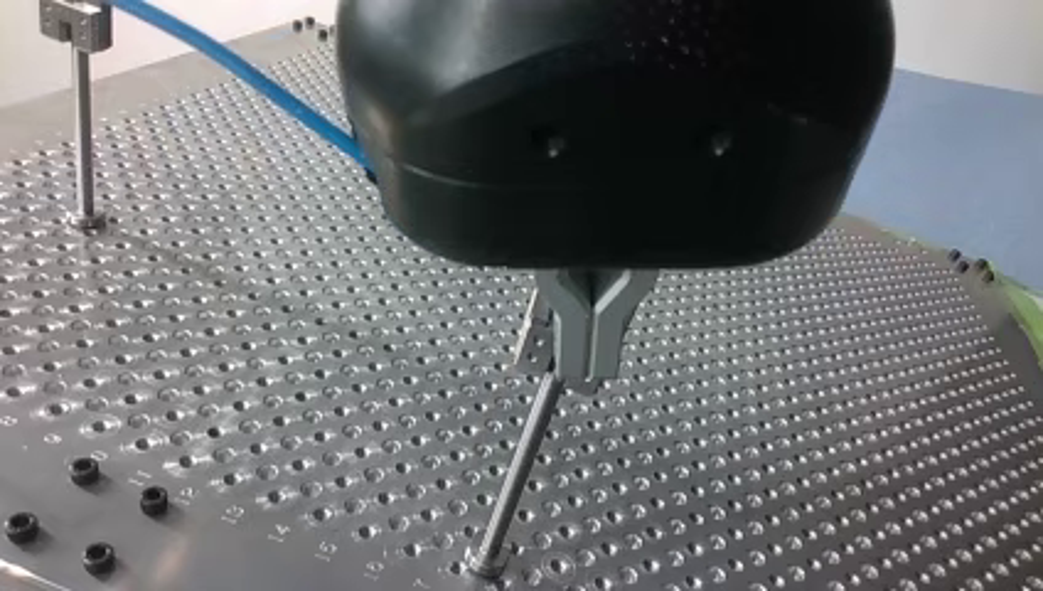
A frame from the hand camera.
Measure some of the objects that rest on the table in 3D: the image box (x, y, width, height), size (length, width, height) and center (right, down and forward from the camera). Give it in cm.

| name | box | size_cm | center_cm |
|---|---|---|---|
| metal post | [467, 372, 96, 207] | [1.4, 0.8, 10.0] | [-0.2, 7.2, 28.2] |

